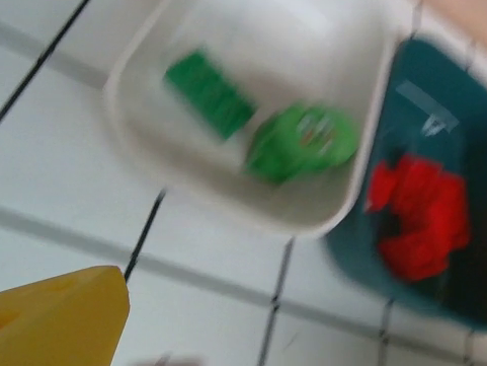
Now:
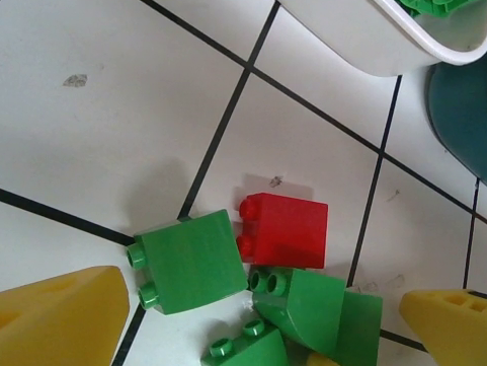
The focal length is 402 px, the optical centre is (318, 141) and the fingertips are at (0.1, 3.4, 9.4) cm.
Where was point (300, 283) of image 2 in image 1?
out of view
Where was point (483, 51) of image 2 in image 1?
[341, 217]
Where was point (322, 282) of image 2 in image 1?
out of view
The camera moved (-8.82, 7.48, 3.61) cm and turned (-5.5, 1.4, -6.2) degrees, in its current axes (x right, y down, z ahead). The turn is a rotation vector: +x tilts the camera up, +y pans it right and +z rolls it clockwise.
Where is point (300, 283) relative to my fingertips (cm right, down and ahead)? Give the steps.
Same point in image 1: out of view, so can't triangulate
Depth by eye ≈ 16.6 cm
Right of the camera = (x - centre x) × depth / focal length = (300 - 318) × 16.6 / 402 = -0.7 cm
Down from the camera = (y - centre y) × depth / focal length = (283 - 141) × 16.6 / 402 = 5.9 cm
From the fingertips = (right, down, depth) - fingertips = (-0.7, 5.9, 16.6) - (0.1, 3.4, 9.4) = (-0.8, 2.5, 7.2) cm
Between the fingers? no
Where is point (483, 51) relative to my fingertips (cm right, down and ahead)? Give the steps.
Same point in image 1: (341, 217)
Lens distortion: small
Without the rotation = (341, 217) rotated by (5.5, -1.4, 6.2) degrees = (325, 179)
Disparity in x = 325 - 483 = -158 px
Pixels from centre = 325 - 318 = 7 px
Depth = (focal length × move right - pixels from centre × move ahead) / disparity = (402 × (-8.82) - 7 × 3.61) / (-158) = (-3545.64 - 25.27) / (-158) = -3570.91 / (-158) = 22.6 cm
Right of the camera = (x - centre x) × depth / focal length = (483 - 318) × 22.6 / 402 = 9.3 cm
Down from the camera = (y - centre y) × depth / focal length = (51 - 141) × 22.6 / 402 = -5.1 cm
From the fingertips = (right, down, depth) - fingertips = (9.3, -5.1, 22.6) - (0.1, 3.4, 9.4) = (9.2, -8.5, 13.2) cm
Between the fingers? no
